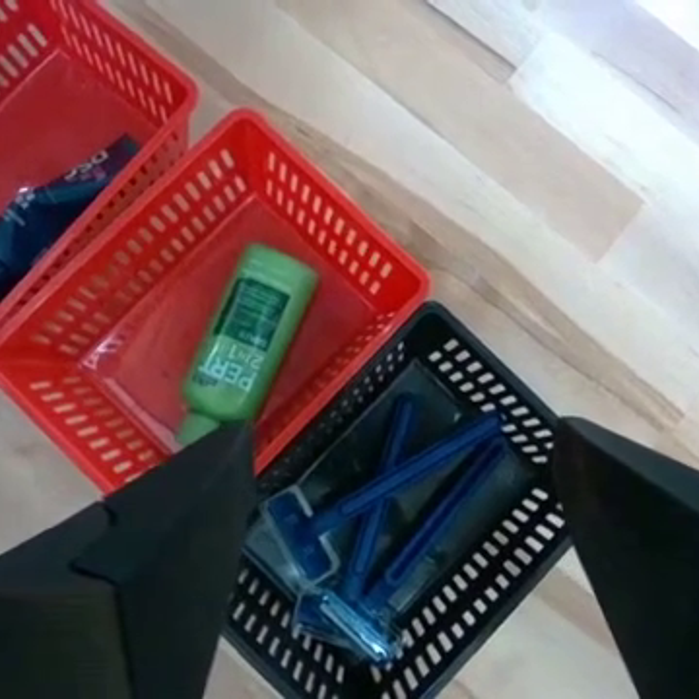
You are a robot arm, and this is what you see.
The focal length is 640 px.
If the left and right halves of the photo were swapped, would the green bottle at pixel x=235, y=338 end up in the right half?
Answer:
yes
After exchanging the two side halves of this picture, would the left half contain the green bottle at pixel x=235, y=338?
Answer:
no
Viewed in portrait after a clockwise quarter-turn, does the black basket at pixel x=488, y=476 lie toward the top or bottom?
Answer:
bottom
